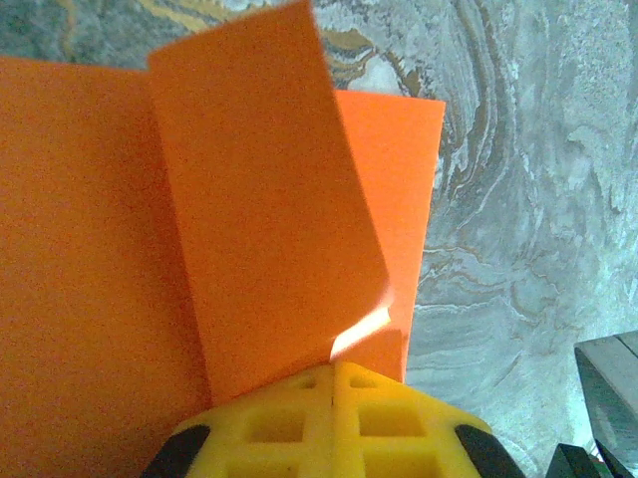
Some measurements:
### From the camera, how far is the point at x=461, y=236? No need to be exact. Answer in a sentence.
From the viewpoint of this photo, the point at x=461, y=236 is 116 millimetres away.

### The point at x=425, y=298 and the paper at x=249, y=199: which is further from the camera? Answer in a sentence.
Between the point at x=425, y=298 and the paper at x=249, y=199, the more distant from the lens is the point at x=425, y=298.

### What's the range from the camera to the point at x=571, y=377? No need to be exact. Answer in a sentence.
In this image, the depth of the point at x=571, y=377 is roughly 269 millimetres.

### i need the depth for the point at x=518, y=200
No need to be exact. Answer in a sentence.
The distance from the camera to the point at x=518, y=200 is 135 millimetres.

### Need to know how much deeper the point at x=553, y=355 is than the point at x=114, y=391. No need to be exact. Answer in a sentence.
From the viewpoint, the point at x=553, y=355 is farther than the point at x=114, y=391 by approximately 160 millimetres.

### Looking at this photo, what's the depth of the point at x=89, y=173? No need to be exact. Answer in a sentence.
The point at x=89, y=173 has a depth from the camera of 50 millimetres.

